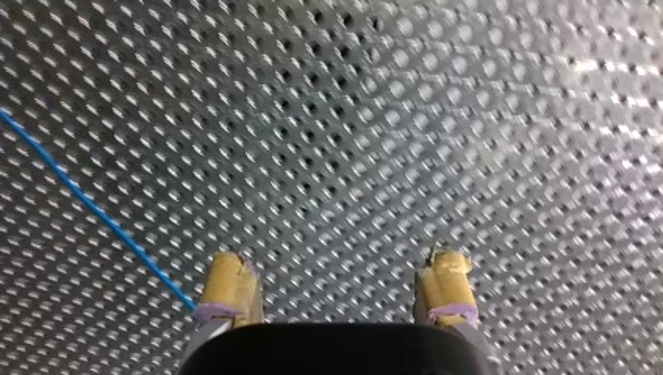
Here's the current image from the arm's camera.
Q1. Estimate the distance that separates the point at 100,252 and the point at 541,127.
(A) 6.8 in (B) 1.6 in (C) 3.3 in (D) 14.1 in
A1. (D) 14.1 in

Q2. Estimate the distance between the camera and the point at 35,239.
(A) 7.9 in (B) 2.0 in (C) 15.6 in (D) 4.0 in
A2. (C) 15.6 in

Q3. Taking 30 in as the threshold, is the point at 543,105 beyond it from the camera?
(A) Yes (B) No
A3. (B) No

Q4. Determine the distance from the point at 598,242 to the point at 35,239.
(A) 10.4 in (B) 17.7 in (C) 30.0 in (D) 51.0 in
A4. (B) 17.7 in

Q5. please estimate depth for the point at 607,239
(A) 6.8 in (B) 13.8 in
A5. (B) 13.8 in

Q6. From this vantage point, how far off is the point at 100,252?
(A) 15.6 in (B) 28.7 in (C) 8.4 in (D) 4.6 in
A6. (A) 15.6 in

